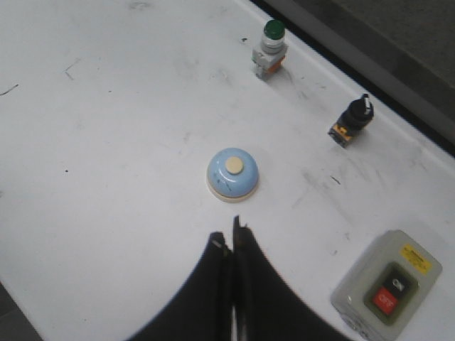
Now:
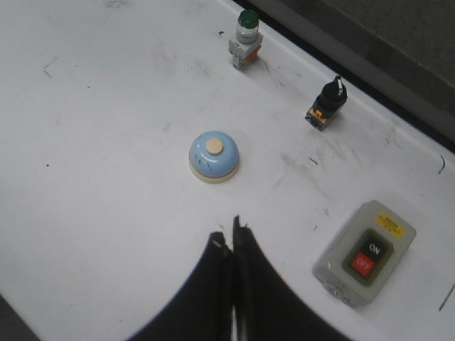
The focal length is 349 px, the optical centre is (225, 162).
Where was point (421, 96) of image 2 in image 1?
[454, 119]
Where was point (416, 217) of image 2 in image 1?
[441, 245]
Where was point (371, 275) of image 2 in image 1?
[393, 313]
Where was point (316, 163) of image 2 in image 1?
[338, 183]
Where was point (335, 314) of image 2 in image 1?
out of view
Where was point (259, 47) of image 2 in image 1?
[284, 57]
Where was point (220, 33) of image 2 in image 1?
[243, 39]
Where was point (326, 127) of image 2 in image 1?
[350, 144]
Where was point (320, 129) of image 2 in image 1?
[344, 146]
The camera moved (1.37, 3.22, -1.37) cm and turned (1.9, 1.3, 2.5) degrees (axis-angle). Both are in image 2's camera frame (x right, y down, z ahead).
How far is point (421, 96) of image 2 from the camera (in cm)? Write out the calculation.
Match in image 1: (454, 119)
Lens distortion: small
With the camera's turn undone = (454, 119) rotated by (-1.9, -1.3, -2.5) degrees = (440, 122)
Shift in y = 122 − 96 = 26 px
Pixels from centre = 122 − 162 = -40 px
Depth = (focal length × move down − pixels from centre × move ahead) ÷ shift = (349 × 3.22 − (-40) × (-1.37)) ÷ 26 = (1123.78 − 54.8) ÷ 26 = 1068.98 ÷ 26 = 41.1 cm
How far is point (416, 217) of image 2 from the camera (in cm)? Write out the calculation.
Match in image 1: (441, 245)
Lens distortion: small
With the camera's turn undone = (441, 245) rotated by (-1.9, -1.3, -2.5) degrees = (435, 247)
Shift in y = 247 − 217 = 30 px
Pixels from centre = 247 − 162 = 85 px
Depth = (focal length × move down − pixels from centre × move ahead) ÷ shift = (349 × 3.22 − 85 × (-1.37)) ÷ 30 = (1123.78 − (-116.45)) ÷ 30 = 1240.23 ÷ 30 = 41.3 cm
